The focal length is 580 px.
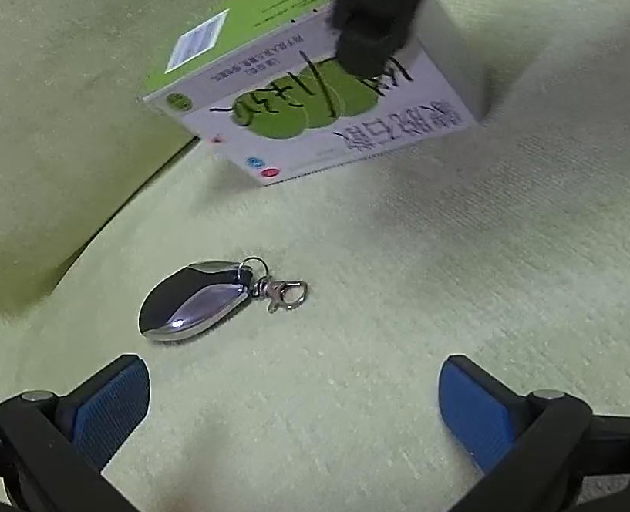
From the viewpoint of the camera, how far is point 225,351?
231mm

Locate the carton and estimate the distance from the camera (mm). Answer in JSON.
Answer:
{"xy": [294, 115], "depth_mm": 243}

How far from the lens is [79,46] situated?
0.316 m

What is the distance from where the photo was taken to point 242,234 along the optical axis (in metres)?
0.276

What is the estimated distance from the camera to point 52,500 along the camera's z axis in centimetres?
6.8

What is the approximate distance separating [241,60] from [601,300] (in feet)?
0.528

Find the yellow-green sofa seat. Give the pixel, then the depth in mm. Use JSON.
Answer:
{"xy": [603, 269], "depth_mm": 149}

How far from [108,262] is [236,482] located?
0.223 m

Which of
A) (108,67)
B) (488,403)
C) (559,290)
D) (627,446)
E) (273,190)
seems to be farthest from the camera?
(108,67)

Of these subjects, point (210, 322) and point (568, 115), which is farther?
point (210, 322)

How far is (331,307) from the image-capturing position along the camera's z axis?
0.209m

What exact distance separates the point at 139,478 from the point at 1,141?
0.801 ft

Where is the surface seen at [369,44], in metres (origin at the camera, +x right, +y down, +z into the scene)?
(0.013, -0.048, 0.124)

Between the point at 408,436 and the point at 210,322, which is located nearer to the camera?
the point at 408,436

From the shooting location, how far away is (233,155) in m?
0.272

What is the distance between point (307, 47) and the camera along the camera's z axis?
0.688 feet

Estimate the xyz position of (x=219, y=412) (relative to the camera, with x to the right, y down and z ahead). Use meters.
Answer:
(-0.036, 0.060, 0.212)

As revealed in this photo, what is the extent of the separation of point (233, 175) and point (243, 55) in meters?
0.108

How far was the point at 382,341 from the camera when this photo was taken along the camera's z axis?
0.185 metres
